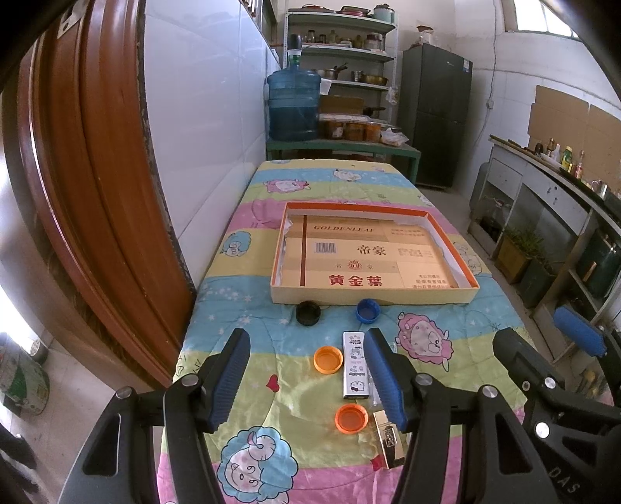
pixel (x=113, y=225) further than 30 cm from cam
nope
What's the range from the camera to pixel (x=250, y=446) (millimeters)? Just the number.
171
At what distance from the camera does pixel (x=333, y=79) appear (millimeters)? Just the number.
1616
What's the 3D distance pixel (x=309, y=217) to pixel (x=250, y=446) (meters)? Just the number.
0.405
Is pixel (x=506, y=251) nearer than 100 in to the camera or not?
yep
